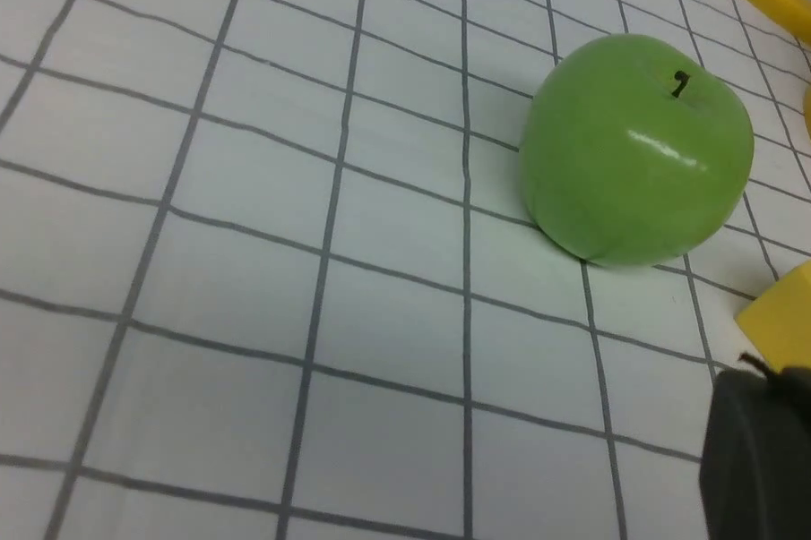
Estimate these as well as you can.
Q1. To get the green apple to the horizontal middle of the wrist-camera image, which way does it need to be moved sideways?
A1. left

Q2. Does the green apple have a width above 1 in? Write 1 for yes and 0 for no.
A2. 1

